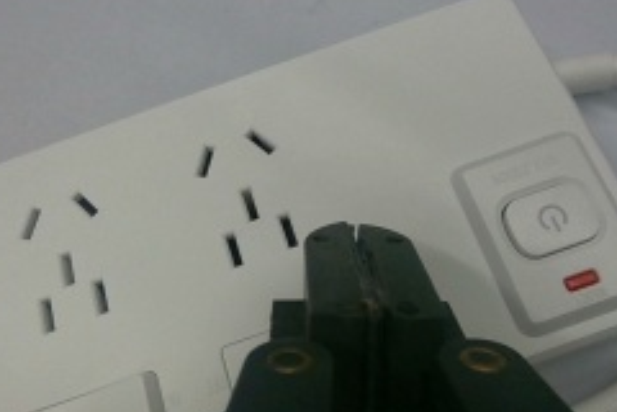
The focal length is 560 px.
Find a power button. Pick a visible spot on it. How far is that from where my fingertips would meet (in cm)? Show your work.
Where the fingertips would meet: pixel (349, 271), depth ≈ 11.2 cm
Power button: pixel (554, 217), depth ≈ 11.4 cm
Ahead = object depth - fingertip depth = 11.4 - 11.2 = 0.2 cm
Right of the fingertips ≈ 4.2 cm
Down from the fingertips ≈ -1.1 cm
Distance = sqrt(ahead^2 + right^2 + down^2) = sqrt(0.2^2 + 4.2^2 + (-1.1)^2) = 4.3 cm
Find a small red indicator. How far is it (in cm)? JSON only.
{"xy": [584, 279], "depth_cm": 10.9}
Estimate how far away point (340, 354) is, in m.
0.075
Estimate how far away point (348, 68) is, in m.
0.134
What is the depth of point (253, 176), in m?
0.128
